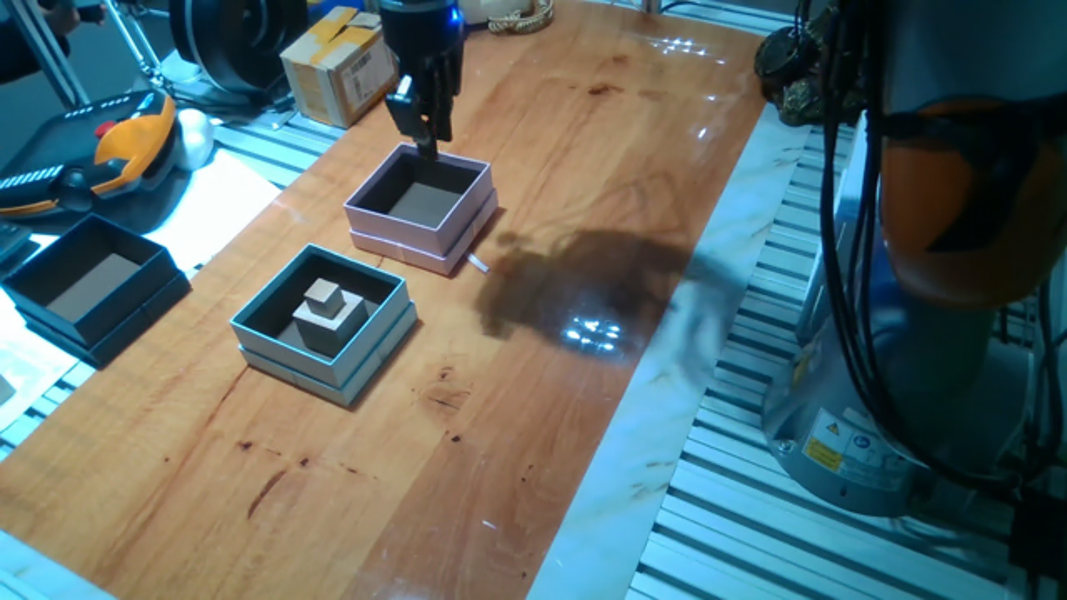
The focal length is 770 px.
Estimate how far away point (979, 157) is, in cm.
46.3
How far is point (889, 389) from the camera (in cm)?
66.0
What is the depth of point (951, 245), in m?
0.488
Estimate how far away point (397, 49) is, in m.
0.725
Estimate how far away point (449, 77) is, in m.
0.789
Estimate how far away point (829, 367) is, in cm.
70.3
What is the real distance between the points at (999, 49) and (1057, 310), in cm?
18.9
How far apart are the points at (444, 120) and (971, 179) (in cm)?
53.5
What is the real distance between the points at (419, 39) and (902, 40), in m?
0.418
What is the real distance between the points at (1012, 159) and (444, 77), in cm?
52.3
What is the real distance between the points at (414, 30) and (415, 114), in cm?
7.9
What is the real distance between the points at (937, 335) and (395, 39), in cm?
52.5
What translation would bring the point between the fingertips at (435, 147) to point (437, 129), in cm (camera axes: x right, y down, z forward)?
0.1, -2.2, 0.9
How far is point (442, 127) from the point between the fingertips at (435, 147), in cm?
2.4
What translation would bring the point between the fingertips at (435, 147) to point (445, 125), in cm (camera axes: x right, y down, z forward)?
1.1, -2.4, 0.1
